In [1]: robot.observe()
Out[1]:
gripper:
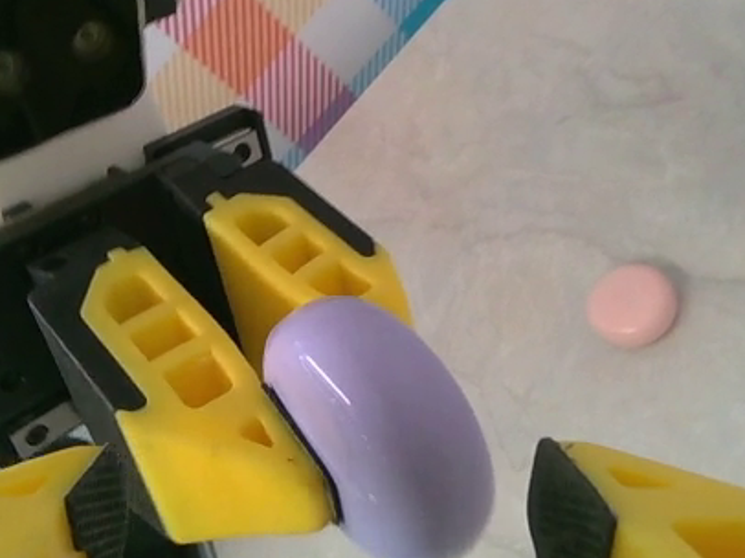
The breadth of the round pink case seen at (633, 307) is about 5cm.
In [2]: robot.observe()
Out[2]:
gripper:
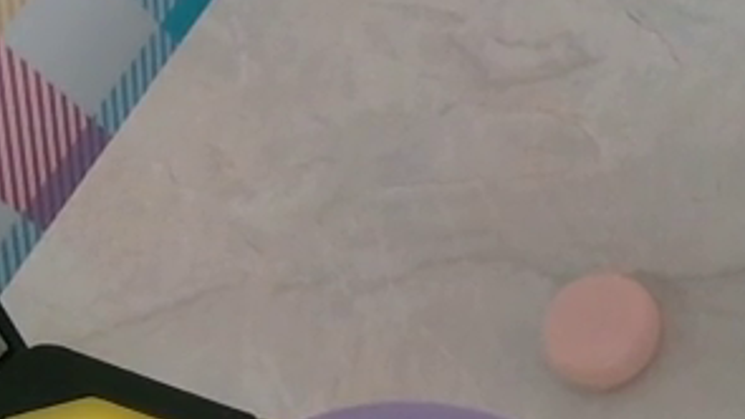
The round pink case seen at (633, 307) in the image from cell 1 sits 40cm from the camera.
